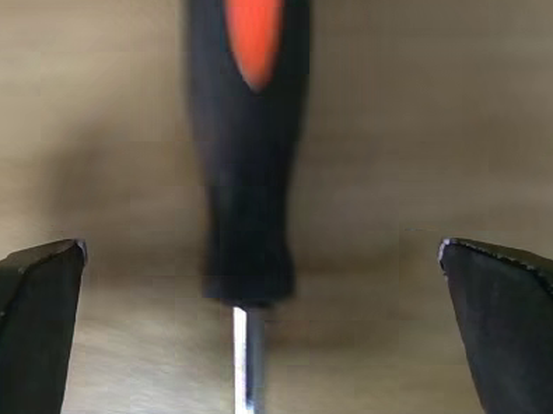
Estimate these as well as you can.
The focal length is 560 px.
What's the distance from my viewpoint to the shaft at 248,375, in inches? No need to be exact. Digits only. 5
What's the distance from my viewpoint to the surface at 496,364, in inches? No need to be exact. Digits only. 4
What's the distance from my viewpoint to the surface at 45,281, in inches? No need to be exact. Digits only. 3
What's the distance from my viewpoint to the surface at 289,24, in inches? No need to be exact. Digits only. 4
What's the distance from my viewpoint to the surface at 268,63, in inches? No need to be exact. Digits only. 4
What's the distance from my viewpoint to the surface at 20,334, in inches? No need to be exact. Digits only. 3
